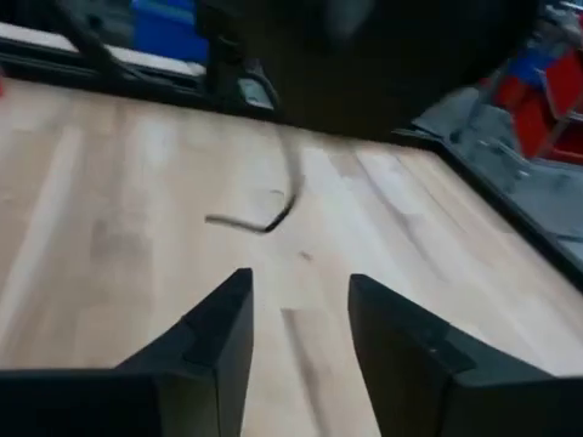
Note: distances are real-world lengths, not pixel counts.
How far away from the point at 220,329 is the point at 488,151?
11.569 ft

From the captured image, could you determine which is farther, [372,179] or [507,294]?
[372,179]

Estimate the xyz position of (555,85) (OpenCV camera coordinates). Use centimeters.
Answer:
(172.4, -87.1, 267.1)

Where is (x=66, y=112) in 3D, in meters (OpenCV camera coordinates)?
(-0.242, -0.114, 0.405)

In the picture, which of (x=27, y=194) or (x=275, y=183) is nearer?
(x=27, y=194)

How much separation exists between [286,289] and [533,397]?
26.2 cm

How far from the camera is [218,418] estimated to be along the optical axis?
0.199ft

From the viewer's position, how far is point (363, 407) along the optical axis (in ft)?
0.801

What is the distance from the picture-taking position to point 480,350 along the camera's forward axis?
67mm

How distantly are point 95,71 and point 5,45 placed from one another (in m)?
0.111

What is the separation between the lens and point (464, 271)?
1.323 feet

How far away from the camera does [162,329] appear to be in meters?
0.240

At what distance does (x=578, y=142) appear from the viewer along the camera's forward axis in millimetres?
2805

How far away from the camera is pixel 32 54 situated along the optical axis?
45.5 cm

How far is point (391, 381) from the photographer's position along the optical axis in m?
0.078

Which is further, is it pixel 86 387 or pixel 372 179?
pixel 372 179

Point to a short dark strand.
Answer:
[278,219]

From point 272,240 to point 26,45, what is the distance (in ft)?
1.313
